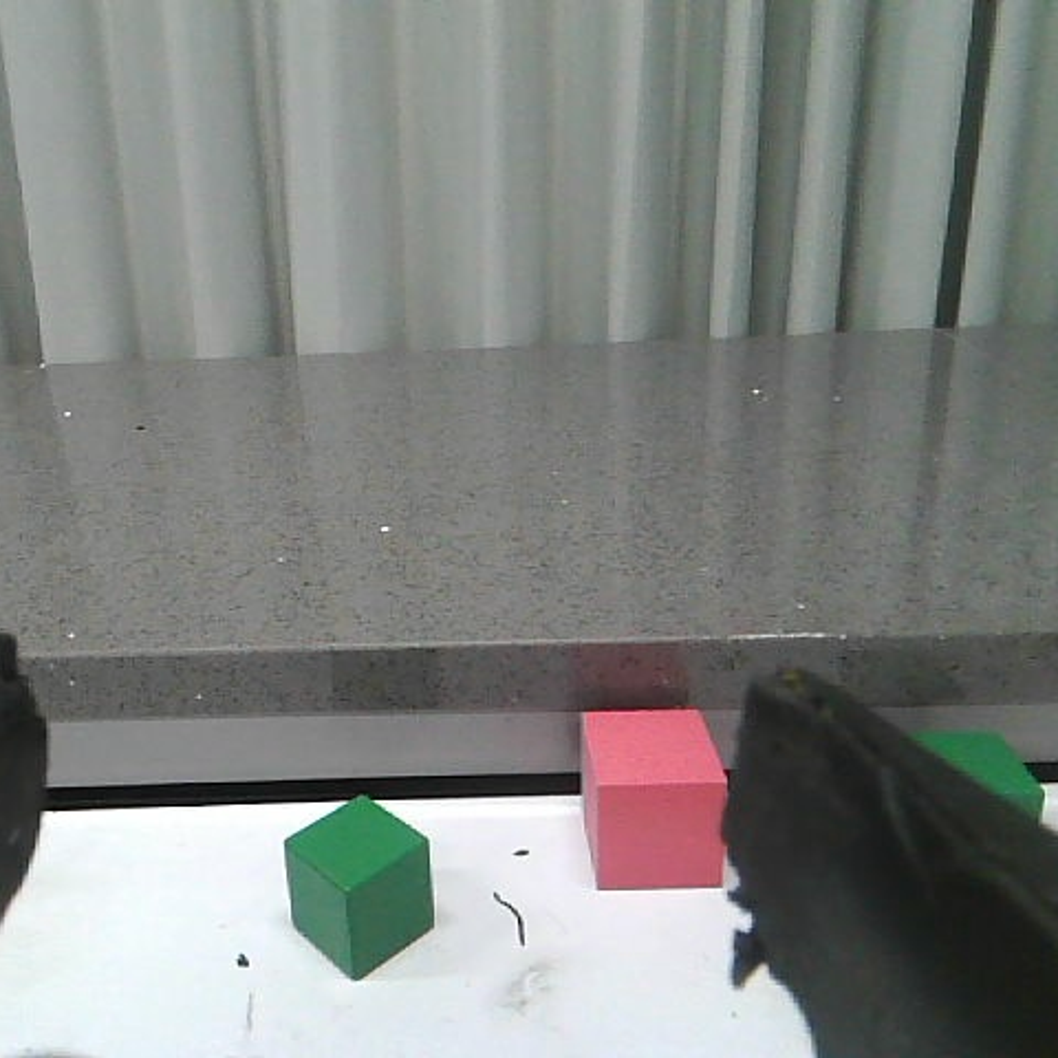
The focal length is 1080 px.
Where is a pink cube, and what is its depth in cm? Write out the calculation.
Position in the image: (653, 796)
Opposite edges: (651, 711), (655, 890)
Apparent span = √((655 − 651)² + (890 − 711)²) = 179 px
Actual span ≈ 8.4 cm
Depth = focal length × actual span / apparent span = 1080 × 8.4 / 179 = 50.7 cm
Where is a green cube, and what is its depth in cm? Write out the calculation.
Position in the image: (358, 889)
Opposite edges: (317, 821), (406, 947)
Apparent span = √((406 − 317)² + (947 − 821)²) = 154 px
Actual span ≈ 6.8 cm
Depth = focal length × actual span / apparent span = 1080 × 6.8 / 154 = 47.7 cm
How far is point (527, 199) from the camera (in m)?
1.117
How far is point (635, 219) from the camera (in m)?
1.103
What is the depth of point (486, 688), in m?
0.567
